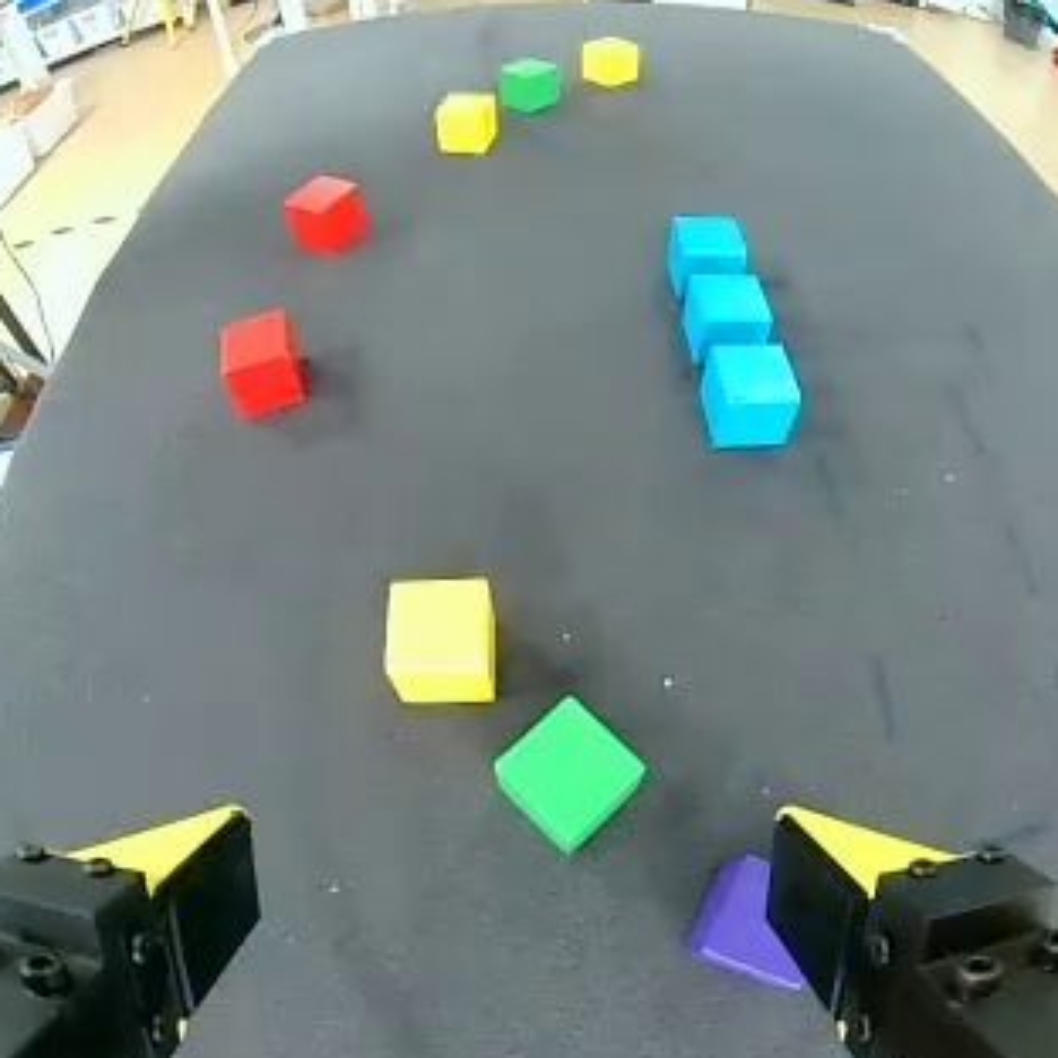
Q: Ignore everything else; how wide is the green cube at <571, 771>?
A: Around 3.2cm
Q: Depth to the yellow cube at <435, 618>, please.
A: Around 21.0cm
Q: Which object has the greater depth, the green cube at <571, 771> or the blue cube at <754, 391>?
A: The blue cube
